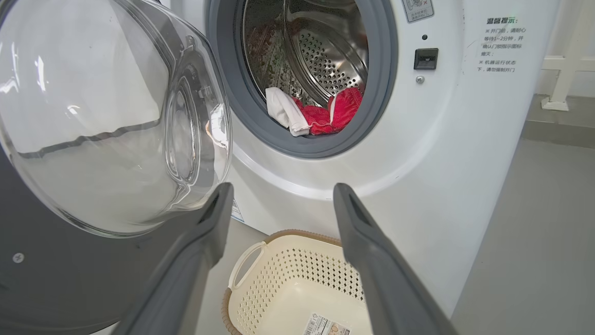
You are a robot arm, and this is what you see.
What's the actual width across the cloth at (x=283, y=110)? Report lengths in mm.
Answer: 53
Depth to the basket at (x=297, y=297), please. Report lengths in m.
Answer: 0.536
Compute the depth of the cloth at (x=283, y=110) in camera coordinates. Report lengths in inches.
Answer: 20.7
